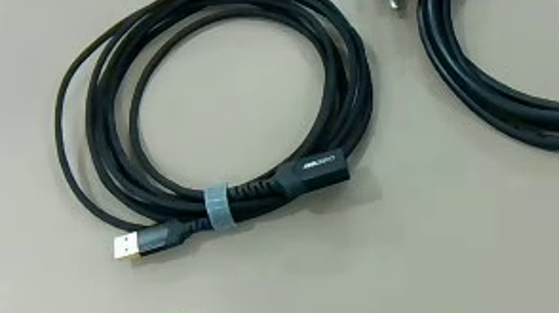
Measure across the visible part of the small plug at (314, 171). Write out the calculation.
True span ≈ 3.4 cm
Endpoints: (274, 185), (346, 160)
Span in the image = √((346 - 274)² + (185 - 160)²) = 76 px
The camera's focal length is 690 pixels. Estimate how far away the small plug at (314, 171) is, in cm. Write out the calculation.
Distance from the camera = focal length · true span / span in the image = 690 · 3.4 / 76 = 30.9 cm
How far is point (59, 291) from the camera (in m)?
0.313
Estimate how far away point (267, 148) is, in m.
0.342
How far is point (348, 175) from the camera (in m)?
0.307
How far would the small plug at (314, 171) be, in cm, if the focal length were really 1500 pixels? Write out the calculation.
Distance from the camera = focal length · true span / span in the image = 1500 · 3.4 / 76 = 67.1 cm
